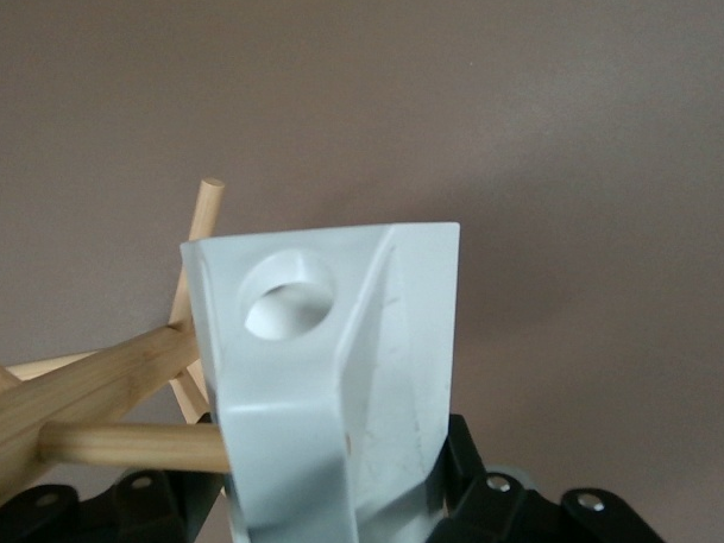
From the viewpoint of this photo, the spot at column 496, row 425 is 39 cm away.
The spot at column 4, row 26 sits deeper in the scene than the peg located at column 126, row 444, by 24 cm.
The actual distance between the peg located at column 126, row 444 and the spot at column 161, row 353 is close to 9 cm.
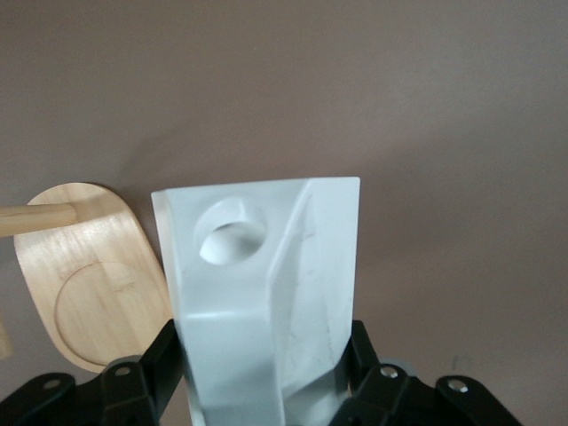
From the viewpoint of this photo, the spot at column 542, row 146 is 44 cm away.
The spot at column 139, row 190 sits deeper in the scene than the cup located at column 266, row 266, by 26 cm.
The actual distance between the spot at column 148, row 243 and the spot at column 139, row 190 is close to 6 cm.
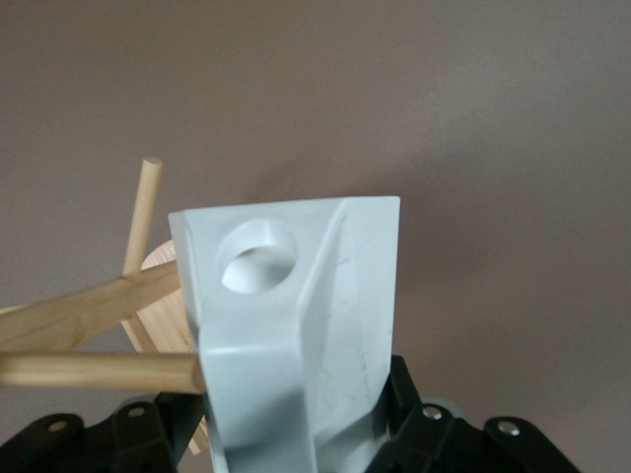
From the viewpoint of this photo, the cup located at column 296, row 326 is 11 cm away.
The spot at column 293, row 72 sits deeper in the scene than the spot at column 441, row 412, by 26 cm.
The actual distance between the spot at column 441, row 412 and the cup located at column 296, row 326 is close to 5 cm.
